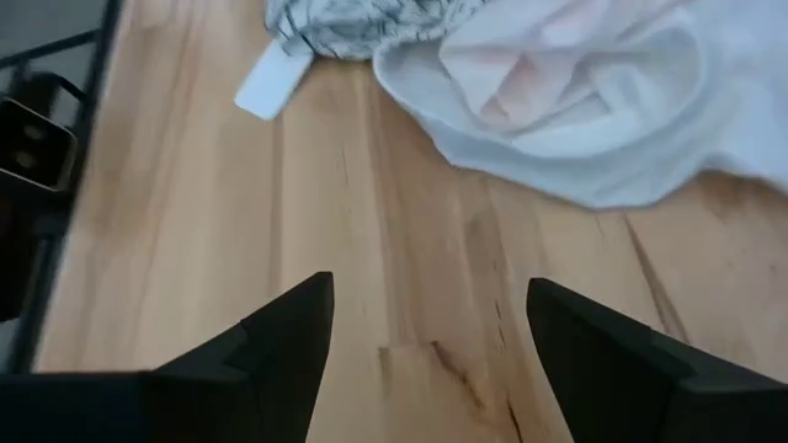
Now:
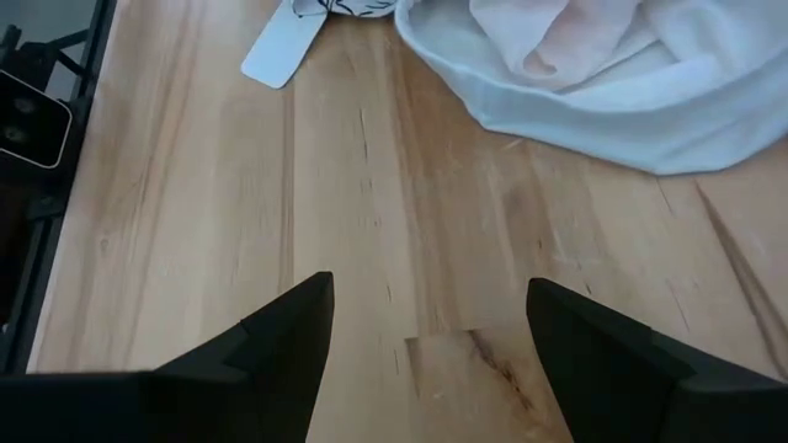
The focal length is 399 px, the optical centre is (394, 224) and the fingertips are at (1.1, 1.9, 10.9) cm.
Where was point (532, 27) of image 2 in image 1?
[491, 76]
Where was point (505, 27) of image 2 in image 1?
[469, 75]
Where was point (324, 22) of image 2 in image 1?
[311, 62]
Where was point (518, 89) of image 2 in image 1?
[476, 134]
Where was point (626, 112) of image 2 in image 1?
[567, 156]
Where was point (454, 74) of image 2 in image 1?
[423, 118]
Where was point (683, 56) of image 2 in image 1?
[613, 108]
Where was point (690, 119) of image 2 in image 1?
[618, 163]
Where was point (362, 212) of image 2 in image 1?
[342, 233]
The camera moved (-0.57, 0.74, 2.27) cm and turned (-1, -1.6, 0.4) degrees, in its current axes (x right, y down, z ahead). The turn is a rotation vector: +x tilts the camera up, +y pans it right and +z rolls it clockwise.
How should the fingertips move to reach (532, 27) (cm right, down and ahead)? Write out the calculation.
In image 1: (491, 76)
Lens distortion: small
With the camera's turn undone = (491, 76) rotated by (1, 1.6, -0.4) degrees = (503, 66)
Parallax in y = 66 − 27 = 39 px
Pixels from centre = 66 − 224 = -158 px
Depth = (focal length × move down − pixels from centre × move ahead) ÷ parallax = (399 × 0.74 − (-158) × 2.27) ÷ 39 = (295.26 − (-358.66)) ÷ 39 = 653.92 ÷ 39 = 16.8 cm
Right of the camera = (x − centre x) × depth ÷ focal length = (532 − 394) × 16.8 ÷ 399 = 5.8 cm
Down from the camera = (y − centre y) × depth ÷ focal length = (27 − 224) × 16.8 ÷ 399 = -8.3 cm
From the fingertips = (right, down, depth) − fingertips = (5.8, -8.3, 16.8) − (1.1, 1.9, 10.9) = (4.7, -10.2, 5.9) cm
Would closing now pinch that exact spot? no
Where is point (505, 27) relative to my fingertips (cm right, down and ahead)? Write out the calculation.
In image 1: (469, 75)
Lens distortion: small
With the camera's turn undone = (469, 75) rotated by (1, 1.6, -0.4) degrees = (480, 66)
Parallax in y = 66 − 27 = 39 px
Pixels from centre = 66 − 224 = -158 px
Depth = (focal length × move down − pixels from centre × move ahead) ÷ parallax = (399 × 0.74 − (-158) × 2.27) ÷ 39 = (295.26 − (-358.66)) ÷ 39 = 653.92 ÷ 39 = 16.8 cm
Right of the camera = (x − centre x) × depth ÷ focal length = (505 − 394) × 16.8 ÷ 399 = 4.7 cm
Down from the camera = (y − centre y) × depth ÷ focal length = (27 − 224) × 16.8 ÷ 399 = -8.3 cm
From the fingertips = (right, down, depth) − fingertips = (4.7, -8.3, 16.8) − (1.1, 1.9, 10.9) = (3.6, -10.2, 5.9) cm
Would closing now pinch that exact spot? no
